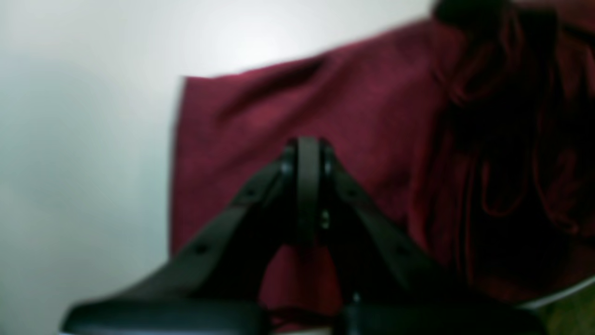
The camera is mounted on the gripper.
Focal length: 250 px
depth reading for the spot at pixel x=353, y=23: 7 inches
the spot at pixel x=343, y=60 depth value: 7 inches
closer one (the spot at pixel x=310, y=128, the spot at pixel x=100, y=34): the spot at pixel x=310, y=128
